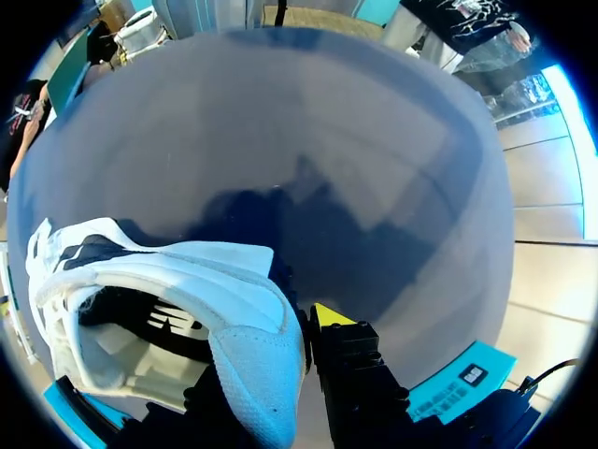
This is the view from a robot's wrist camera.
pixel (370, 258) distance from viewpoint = 203 mm
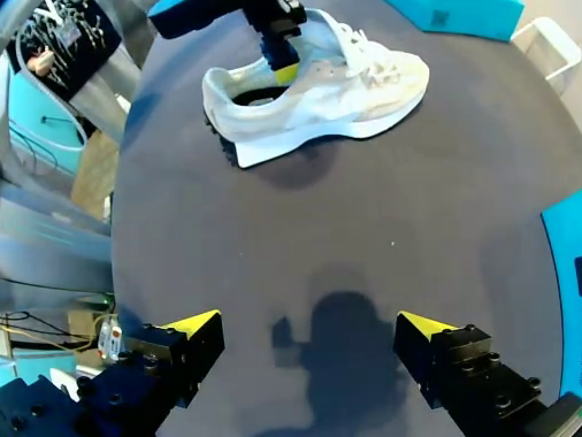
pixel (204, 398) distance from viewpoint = 230 mm
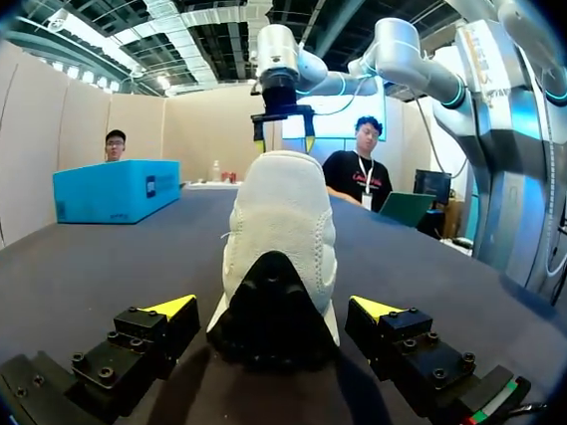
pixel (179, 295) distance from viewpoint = 172 mm
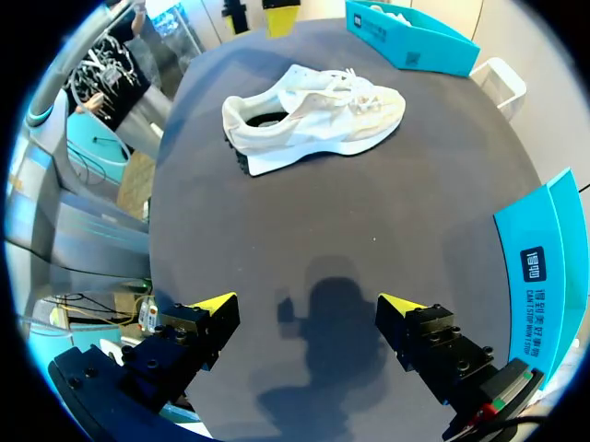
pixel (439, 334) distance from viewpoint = 63 mm
